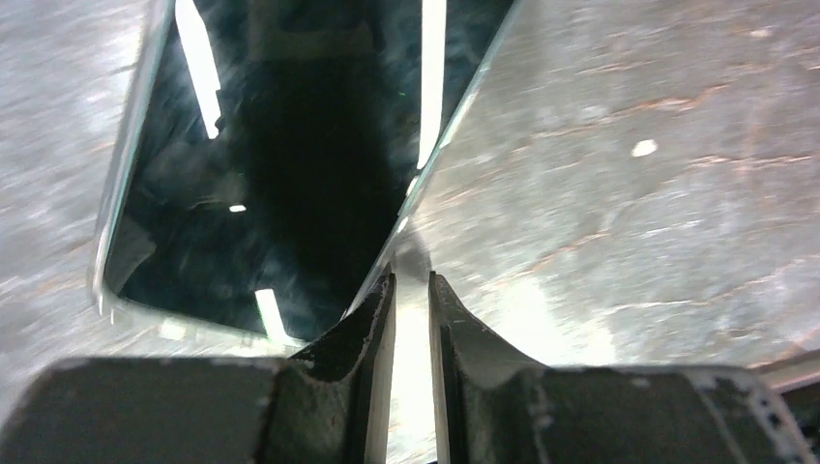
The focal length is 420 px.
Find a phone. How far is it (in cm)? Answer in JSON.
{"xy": [300, 99], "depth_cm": 11.6}
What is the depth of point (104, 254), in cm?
12.0
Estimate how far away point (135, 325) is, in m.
0.133
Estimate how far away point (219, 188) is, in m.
0.121
